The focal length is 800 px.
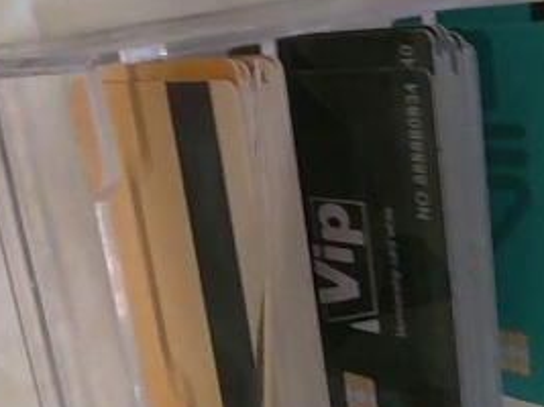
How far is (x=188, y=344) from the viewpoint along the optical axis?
0.562 ft

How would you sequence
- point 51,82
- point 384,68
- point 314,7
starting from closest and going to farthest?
point 384,68
point 51,82
point 314,7

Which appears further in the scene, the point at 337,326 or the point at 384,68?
the point at 337,326

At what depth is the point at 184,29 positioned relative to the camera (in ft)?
0.635

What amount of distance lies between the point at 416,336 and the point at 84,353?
0.270 feet

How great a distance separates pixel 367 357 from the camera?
0.179m

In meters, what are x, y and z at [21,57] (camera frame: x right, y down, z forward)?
(-0.056, -0.033, 0.178)

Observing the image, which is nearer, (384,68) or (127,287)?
(384,68)

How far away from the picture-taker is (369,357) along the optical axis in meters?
0.178

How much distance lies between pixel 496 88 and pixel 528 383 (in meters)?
0.069

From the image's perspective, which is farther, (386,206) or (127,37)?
(127,37)

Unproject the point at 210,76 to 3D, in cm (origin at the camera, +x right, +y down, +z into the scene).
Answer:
(-1.1, -2.3, 14.6)

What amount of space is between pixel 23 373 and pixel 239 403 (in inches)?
2.33

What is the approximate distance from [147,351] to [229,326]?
0.029 m

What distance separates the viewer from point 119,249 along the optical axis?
7.00 inches

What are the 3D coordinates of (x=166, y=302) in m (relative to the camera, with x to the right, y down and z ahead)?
(-0.023, 0.021, 0.171)

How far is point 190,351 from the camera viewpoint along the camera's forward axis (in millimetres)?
171

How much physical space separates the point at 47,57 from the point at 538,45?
0.106m

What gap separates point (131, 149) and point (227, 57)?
31 mm

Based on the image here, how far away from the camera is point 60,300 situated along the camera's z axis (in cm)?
19.2

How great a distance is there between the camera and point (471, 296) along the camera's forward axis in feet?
0.528

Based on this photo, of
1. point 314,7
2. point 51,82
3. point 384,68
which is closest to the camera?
point 384,68

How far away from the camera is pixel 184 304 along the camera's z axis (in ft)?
0.550
